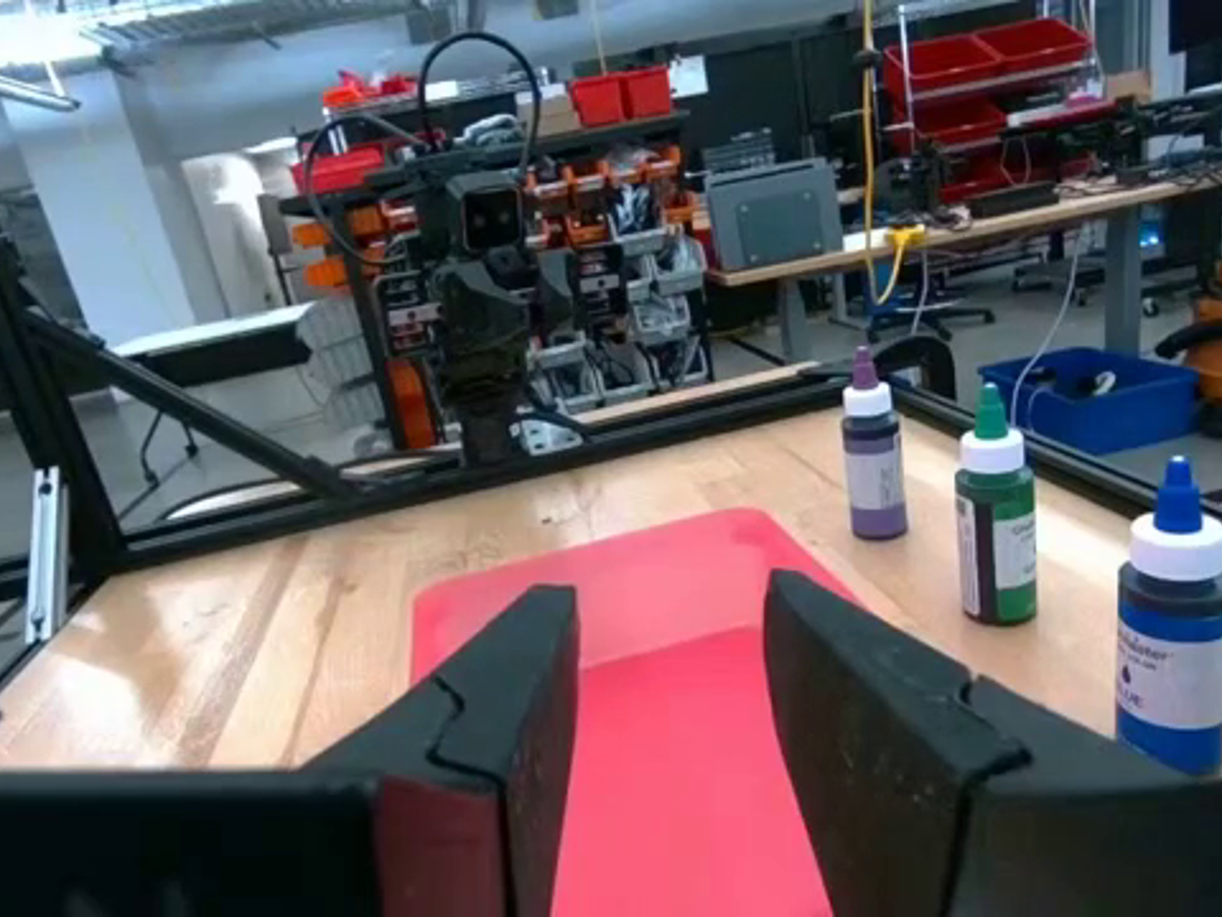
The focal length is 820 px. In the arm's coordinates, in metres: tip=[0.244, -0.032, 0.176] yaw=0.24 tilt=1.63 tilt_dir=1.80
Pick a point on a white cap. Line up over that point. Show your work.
White cap: at (1185, 559)
Spot straight below the gripper: below the image
Offset right in the image ≈ 0.174 m
Offset up in the image ≈ 0.154 m
Image right, in the arm's axes = (cos(yaw), sin(yaw)) = (cos(0.24), sin(0.24)) = (0.971, 0.238)
Image up, in the arm's axes = (-sin(yaw), cos(yaw)) = (-0.238, 0.971)
Move = offset right × image right + offset up × image up = 0.174 × (0.971, 0.238) + 0.154 × (-0.238, 0.971) = (0.132, 0.191) m
New position = tip + move = (0.244, -0.032) + (0.132, 0.191) = (0.376, 0.159) m
Length of the move = √(0.132² + 0.191²) = 0.232 m
Lined up before the move (within 0.02 m)? 0.232 ≥ 0.02, so no
